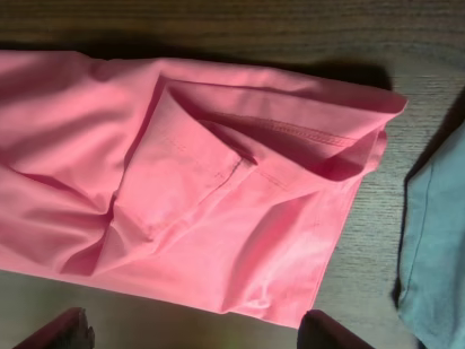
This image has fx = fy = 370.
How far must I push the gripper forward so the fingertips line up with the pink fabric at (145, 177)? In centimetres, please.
11.9 cm
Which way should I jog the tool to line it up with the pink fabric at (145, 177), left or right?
left
